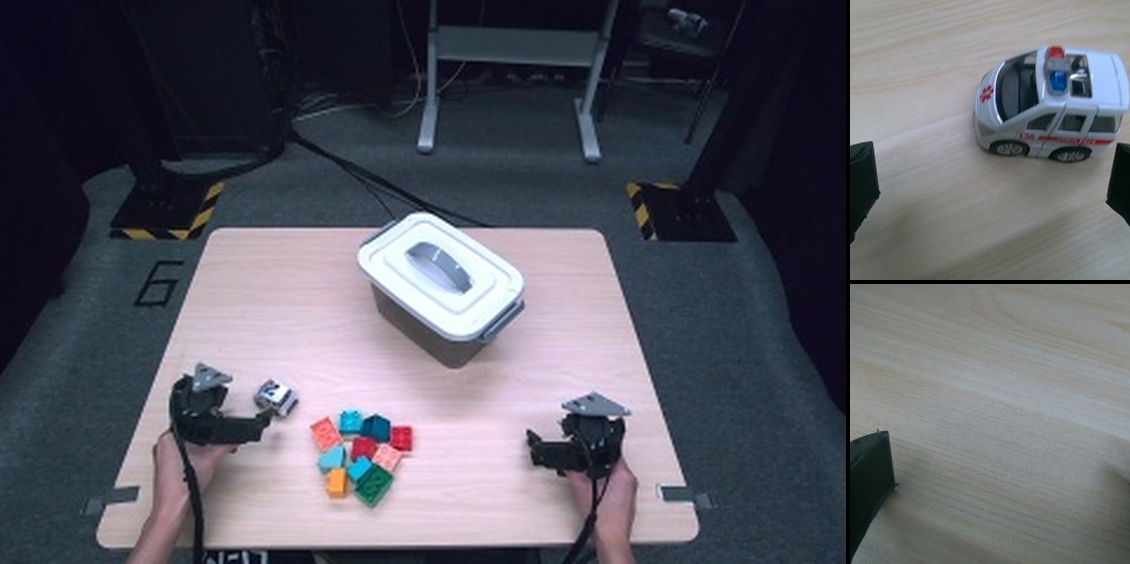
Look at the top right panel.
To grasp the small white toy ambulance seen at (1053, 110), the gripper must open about 59 millimetres.
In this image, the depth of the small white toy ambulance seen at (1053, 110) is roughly 92 millimetres.
